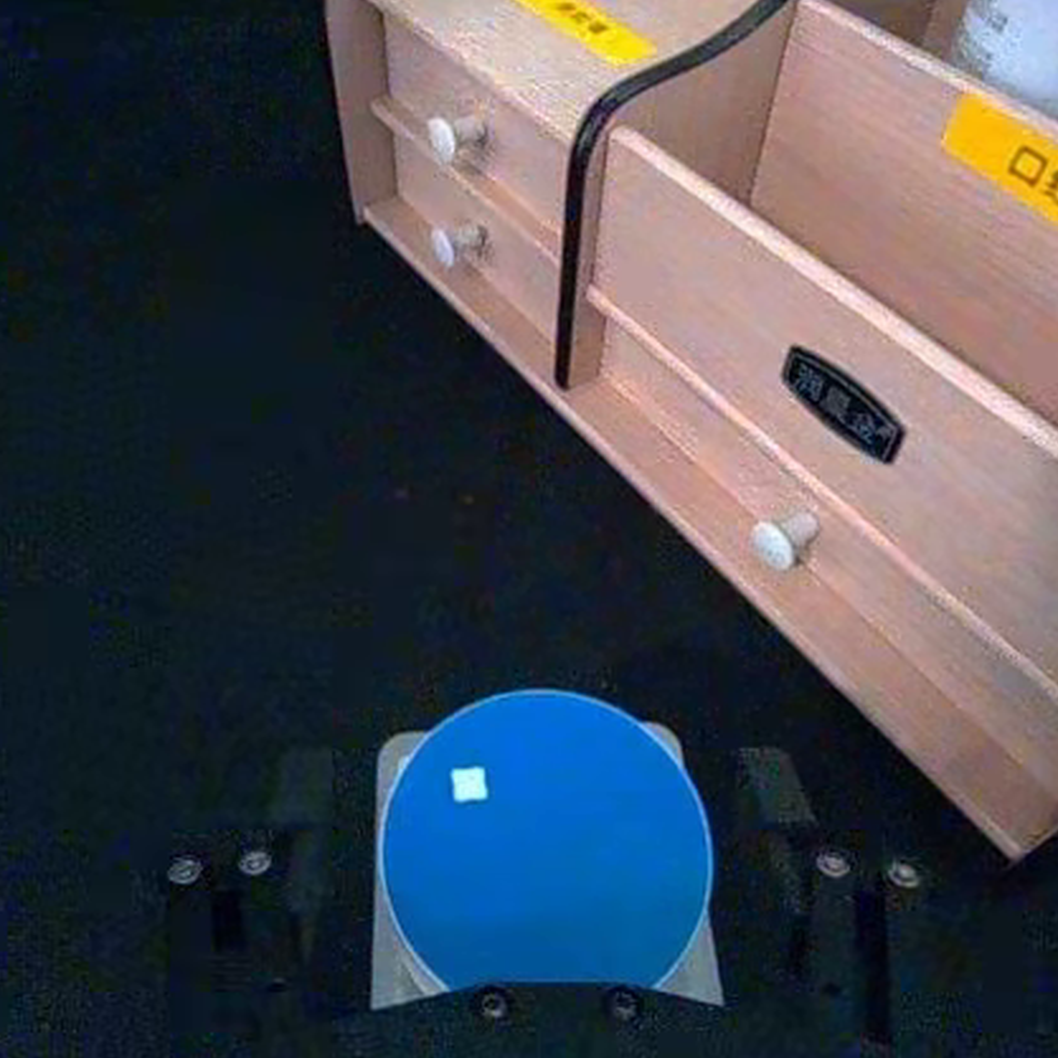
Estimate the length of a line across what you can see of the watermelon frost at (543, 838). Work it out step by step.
True size ≈ 5.3 cm
Edges: (380, 842), (710, 834)
Apparent size = sqrt((710 - 380)^2 + (842 - 834)^2) = 330 px
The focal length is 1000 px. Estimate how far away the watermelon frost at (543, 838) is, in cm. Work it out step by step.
Distance from the camera = focal length * true size / apparent size = 1000 * 5.3 / 330 = 16.1 cm
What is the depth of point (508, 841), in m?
0.161
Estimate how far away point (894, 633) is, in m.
0.230
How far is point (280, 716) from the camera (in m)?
0.236
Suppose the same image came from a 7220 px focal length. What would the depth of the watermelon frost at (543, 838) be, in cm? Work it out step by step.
Distance from the camera = focal length * true size / apparent size = 7220 * 5.3 / 330 = 116.0 cm
